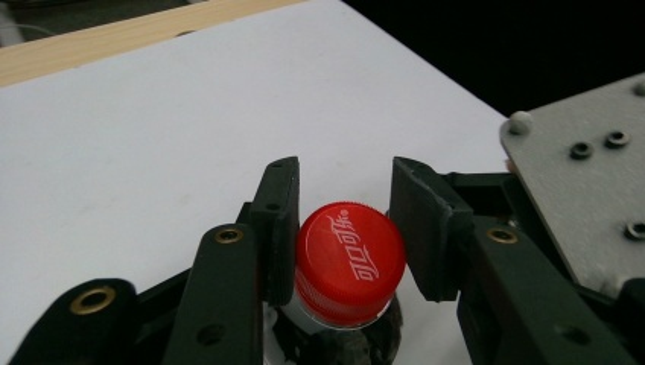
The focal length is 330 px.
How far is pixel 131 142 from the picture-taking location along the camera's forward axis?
0.310 m

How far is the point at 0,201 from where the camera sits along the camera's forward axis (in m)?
0.257

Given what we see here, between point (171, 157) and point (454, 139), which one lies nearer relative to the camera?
point (171, 157)

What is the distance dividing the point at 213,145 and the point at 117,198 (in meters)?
0.096

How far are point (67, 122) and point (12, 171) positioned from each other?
61 millimetres

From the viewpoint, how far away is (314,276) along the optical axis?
8.6 cm

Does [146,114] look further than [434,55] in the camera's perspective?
No

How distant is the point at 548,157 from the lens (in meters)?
0.090

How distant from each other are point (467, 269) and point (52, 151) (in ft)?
1.141

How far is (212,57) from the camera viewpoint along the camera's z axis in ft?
1.308

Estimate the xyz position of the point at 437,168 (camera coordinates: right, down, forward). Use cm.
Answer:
(12.7, -1.6, 36.5)

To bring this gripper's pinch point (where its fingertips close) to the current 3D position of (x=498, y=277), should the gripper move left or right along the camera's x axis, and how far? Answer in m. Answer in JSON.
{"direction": "right", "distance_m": 0.023}

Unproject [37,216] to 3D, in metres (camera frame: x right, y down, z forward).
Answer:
(-0.223, 0.027, 0.256)

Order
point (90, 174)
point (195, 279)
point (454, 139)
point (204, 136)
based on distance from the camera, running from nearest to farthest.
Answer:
point (195, 279)
point (90, 174)
point (204, 136)
point (454, 139)

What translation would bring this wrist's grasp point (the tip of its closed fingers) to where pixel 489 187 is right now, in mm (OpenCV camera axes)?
(63, -5, 30)

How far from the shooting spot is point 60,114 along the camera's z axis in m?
0.311

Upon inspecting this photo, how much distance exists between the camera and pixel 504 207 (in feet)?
0.458

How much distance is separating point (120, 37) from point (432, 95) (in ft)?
1.302

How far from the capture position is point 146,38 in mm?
404

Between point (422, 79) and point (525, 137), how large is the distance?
0.385m

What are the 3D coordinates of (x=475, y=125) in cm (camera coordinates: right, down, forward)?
(19.3, -7.3, 41.6)

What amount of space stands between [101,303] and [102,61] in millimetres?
394

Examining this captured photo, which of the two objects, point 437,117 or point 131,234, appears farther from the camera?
point 437,117

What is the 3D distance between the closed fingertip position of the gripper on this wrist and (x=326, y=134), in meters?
0.256

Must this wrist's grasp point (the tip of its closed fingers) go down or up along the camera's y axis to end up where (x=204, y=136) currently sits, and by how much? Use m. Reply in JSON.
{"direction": "up", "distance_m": 0.054}

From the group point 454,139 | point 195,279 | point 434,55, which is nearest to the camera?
point 195,279

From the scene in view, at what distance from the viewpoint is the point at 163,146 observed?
1.030 ft
